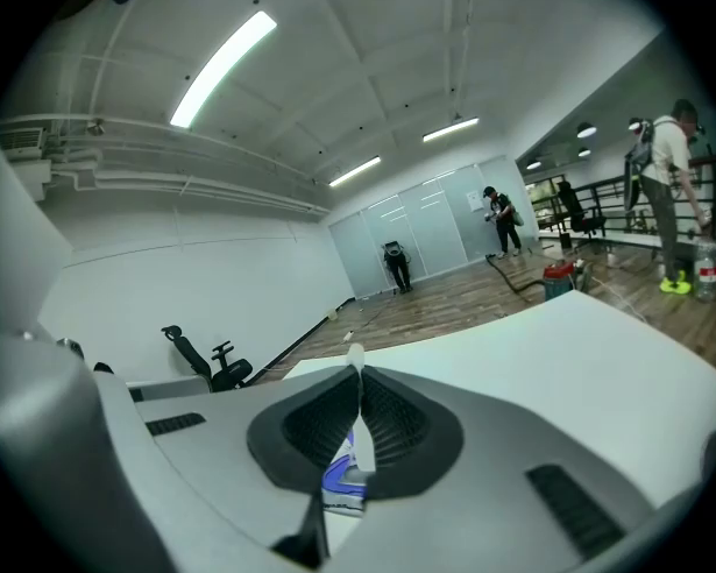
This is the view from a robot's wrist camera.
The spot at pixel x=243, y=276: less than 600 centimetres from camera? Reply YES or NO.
YES.
